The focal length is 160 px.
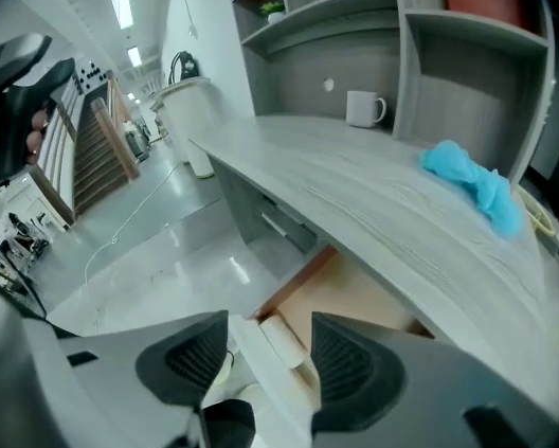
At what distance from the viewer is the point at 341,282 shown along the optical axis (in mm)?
232

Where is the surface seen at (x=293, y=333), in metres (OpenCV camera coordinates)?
(0.026, 0.182, 0.233)

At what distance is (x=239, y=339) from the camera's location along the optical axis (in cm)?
18.5

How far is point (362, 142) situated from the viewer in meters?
0.292

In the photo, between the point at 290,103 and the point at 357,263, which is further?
the point at 290,103

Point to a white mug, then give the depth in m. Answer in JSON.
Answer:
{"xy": [362, 107], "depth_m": 0.344}

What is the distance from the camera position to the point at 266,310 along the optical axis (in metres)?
0.245

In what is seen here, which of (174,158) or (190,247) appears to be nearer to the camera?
(190,247)

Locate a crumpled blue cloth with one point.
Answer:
[471,189]

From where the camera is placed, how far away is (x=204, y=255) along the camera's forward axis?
1.051m

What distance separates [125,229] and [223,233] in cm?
80.9

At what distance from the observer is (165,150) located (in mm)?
2755

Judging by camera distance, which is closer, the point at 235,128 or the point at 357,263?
the point at 357,263

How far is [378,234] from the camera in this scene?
12.3cm

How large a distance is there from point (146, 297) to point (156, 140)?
6563mm

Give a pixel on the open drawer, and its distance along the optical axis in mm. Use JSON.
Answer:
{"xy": [376, 292], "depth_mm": 204}

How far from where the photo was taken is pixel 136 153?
2.460 metres

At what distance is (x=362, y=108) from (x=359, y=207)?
14.66 inches

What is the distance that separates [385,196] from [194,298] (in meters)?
1.040

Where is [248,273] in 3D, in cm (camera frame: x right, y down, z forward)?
(-18.9, 30.3, 92.9)

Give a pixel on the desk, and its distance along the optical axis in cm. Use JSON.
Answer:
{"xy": [349, 175], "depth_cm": 19.6}
